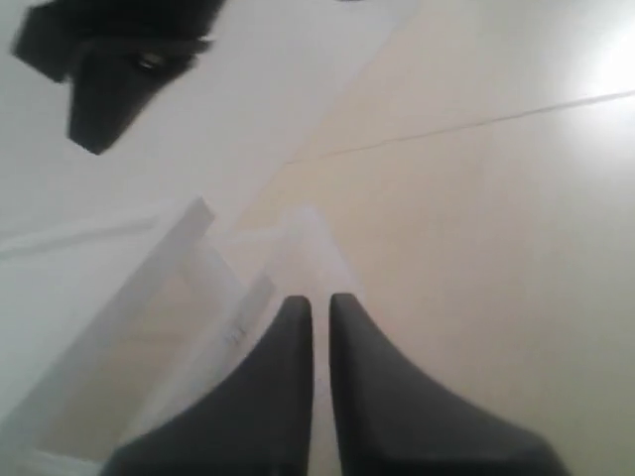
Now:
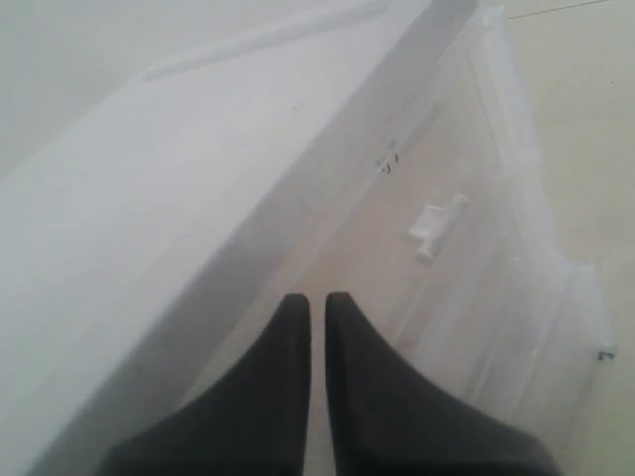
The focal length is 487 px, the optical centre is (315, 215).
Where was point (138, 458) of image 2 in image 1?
on the gripper
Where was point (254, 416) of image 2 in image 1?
on the gripper
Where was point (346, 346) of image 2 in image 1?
on the gripper
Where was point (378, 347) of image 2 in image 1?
on the gripper
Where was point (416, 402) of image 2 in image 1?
on the gripper
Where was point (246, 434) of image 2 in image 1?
on the gripper
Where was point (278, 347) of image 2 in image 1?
on the gripper
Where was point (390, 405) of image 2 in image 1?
on the gripper
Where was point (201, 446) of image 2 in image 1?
on the gripper
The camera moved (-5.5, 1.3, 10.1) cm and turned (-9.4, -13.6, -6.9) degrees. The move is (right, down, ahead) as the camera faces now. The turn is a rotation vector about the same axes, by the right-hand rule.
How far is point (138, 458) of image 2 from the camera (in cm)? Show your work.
Same point in image 1: it moves with the camera, so can't triangulate
Depth by eye ≈ 5.2 cm
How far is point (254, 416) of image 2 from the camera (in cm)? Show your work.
Same point in image 1: it moves with the camera, so can't triangulate
Depth by eye ≈ 6.4 cm
